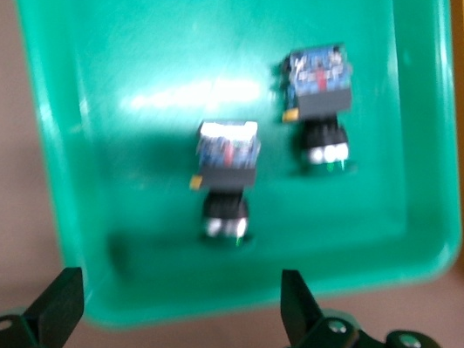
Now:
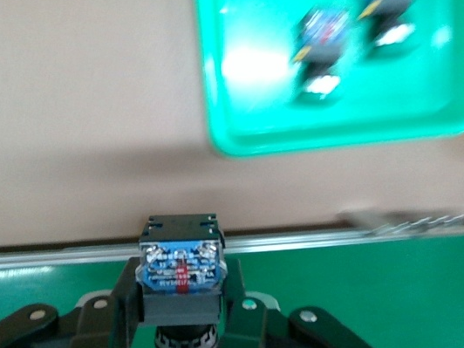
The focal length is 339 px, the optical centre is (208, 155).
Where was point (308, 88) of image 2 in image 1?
[209, 230]
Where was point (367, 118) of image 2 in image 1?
[299, 255]
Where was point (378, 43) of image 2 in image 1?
[305, 160]
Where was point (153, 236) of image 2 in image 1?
moved
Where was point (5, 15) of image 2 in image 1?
out of view
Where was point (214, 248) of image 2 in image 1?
out of view
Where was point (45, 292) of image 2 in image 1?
out of view
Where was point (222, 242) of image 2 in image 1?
out of view
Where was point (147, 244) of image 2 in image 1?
moved
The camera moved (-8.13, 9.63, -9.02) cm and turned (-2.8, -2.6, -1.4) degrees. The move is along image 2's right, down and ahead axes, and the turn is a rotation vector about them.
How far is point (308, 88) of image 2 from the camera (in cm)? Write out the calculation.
Same point in image 1: (209, 230)
Lens distortion: small
With the camera's turn undone = (209, 230) rotated by (2.8, 2.6, 1.4) degrees = (223, 213)
Parallax in y = 213 - 88 = 125 px
Pixels from centre = 213 - 155 = 58 px
Depth = (focal length · move down - pixels from centre · move ahead) / parallax = (339 · 9.63 - 58 · (-9.02)) / 125 = (3264.57 - (-523.16)) / 125 = 3787.73 / 125 = 30.3 cm
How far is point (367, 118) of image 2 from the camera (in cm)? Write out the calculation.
Same point in image 1: (299, 255)
Lens distortion: small
With the camera's turn undone = (299, 255) rotated by (2.8, 2.6, 1.4) degrees = (312, 241)
Parallax in y = 241 - 118 = 123 px
Pixels from centre = 241 - 155 = 86 px
Depth = (focal length · move down - pixels from centre · move ahead) / parallax = (339 · 9.63 - 86 · (-9.02)) / 123 = (3264.57 - (-775.72)) / 123 = 4040.29 / 123 = 32.8 cm
